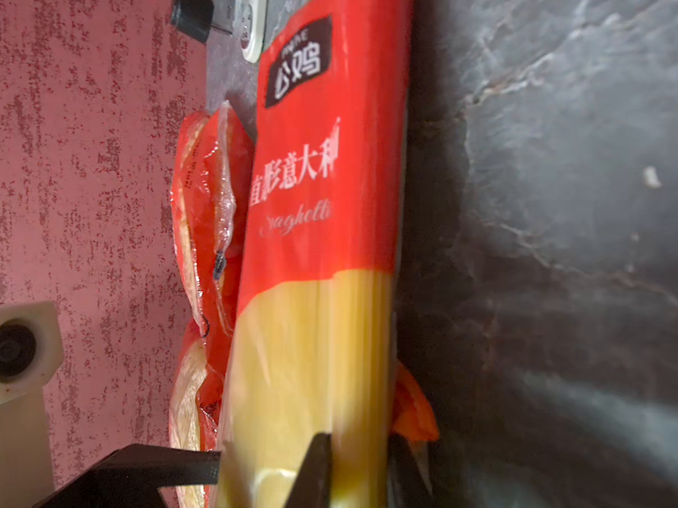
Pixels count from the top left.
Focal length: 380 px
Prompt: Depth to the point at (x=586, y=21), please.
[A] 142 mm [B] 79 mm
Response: B

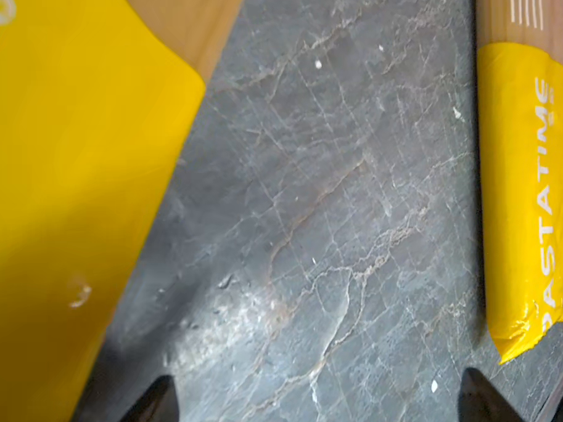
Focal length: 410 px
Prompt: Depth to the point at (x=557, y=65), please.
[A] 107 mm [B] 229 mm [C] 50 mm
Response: B

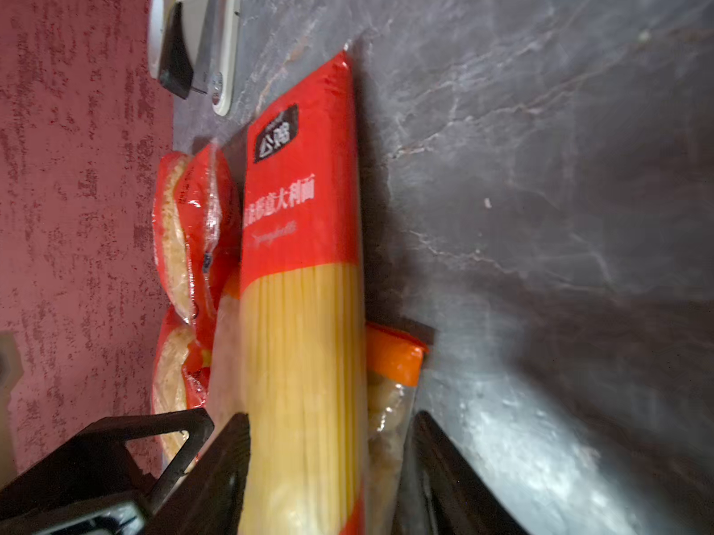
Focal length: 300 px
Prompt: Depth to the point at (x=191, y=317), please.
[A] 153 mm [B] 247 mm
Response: B

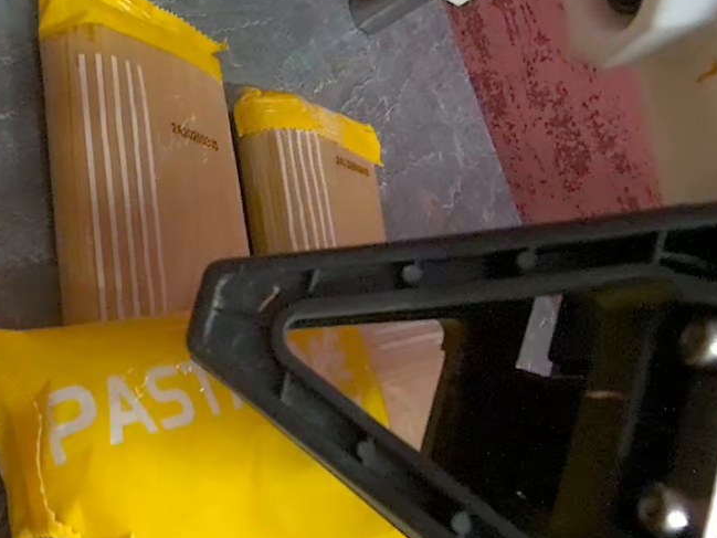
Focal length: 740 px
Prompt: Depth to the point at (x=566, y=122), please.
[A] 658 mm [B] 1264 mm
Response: A

